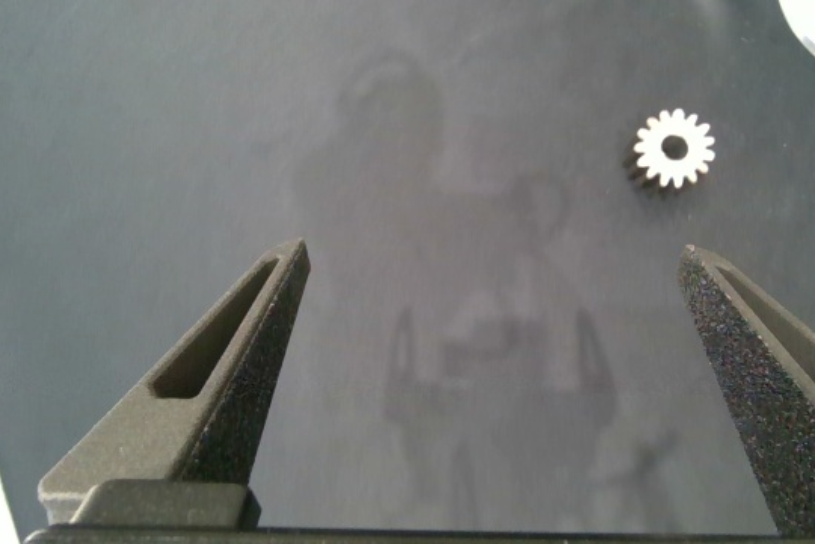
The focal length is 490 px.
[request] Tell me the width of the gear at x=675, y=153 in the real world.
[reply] 39 millimetres
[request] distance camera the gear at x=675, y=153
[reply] 274 millimetres
